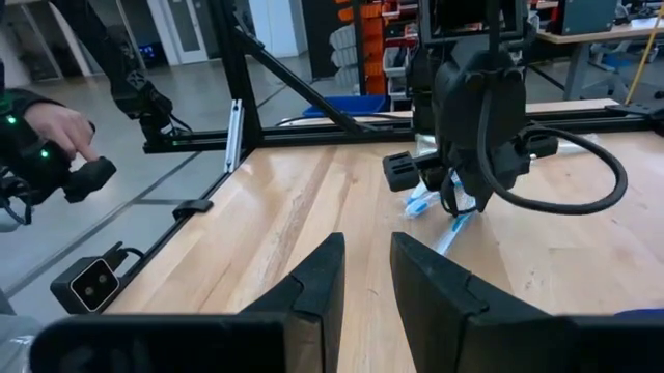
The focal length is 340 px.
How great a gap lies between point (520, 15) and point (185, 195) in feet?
8.158

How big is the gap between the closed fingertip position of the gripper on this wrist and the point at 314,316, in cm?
5.5

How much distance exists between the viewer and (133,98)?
693 millimetres

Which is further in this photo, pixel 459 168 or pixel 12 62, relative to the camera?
pixel 12 62

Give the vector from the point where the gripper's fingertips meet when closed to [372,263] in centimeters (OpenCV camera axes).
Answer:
(3.3, 6.6, 26.2)

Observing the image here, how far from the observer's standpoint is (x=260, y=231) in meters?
0.453

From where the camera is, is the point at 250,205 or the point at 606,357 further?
the point at 250,205

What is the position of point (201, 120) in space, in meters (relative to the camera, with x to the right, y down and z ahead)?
(-1.432, -0.730, 3.634)

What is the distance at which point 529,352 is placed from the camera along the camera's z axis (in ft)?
0.137

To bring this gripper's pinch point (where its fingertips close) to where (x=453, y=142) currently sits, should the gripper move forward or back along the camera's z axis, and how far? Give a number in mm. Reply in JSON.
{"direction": "forward", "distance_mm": 157}

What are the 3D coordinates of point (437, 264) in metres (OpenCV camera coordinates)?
(0.025, 0.018, 0.080)

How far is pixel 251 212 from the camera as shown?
496 millimetres

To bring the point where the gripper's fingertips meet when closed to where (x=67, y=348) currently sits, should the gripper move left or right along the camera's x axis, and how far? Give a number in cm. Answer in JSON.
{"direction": "left", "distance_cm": 3.9}

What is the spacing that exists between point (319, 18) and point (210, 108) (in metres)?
1.639

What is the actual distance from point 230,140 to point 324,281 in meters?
0.624

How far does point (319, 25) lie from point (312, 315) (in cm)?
417.5

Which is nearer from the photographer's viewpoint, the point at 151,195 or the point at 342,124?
the point at 342,124

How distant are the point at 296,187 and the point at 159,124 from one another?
0.415m

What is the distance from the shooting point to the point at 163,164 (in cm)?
298.0

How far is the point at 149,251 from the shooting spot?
44.4 cm

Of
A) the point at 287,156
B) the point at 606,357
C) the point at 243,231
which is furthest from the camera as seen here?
the point at 287,156

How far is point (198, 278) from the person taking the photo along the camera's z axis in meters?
0.387

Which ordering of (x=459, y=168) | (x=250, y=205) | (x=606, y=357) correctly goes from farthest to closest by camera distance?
(x=250, y=205)
(x=459, y=168)
(x=606, y=357)

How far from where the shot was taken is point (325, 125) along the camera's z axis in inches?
28.13

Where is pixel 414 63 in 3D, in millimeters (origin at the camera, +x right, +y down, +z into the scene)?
(136, -208, 559)

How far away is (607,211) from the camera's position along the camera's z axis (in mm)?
392

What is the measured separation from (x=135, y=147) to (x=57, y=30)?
302.0cm
